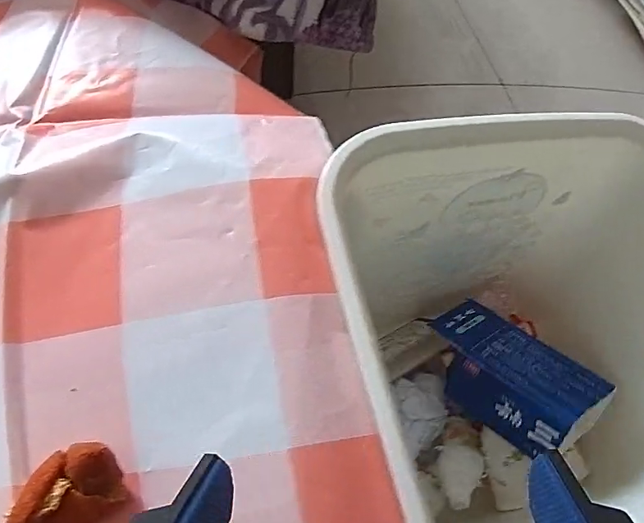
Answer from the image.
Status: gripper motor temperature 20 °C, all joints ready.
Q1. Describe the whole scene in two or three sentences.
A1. A table with a red, pink and white checked cover stands beside an open, pale bin holding a blue box, crumpled white pieces and other rubbish. An orange-brown peel-like scrap lies on the cover, and two dark blue gripper tips show at the bottom edge. Behind them are a tiled floor and a bit of purple patterned fabric.

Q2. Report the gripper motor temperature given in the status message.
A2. The gripper motor temperature is 20 °C.

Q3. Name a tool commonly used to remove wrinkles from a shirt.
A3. A clothes iron

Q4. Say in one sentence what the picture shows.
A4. The picture shows a gripper's view of a checked tablecloth next to an open bin with rubbish inside.

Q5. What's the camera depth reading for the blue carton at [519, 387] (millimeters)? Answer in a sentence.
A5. The blue carton at [519, 387] sits about 320 millimetres away.

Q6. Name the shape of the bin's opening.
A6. Rectangular with rounded corners

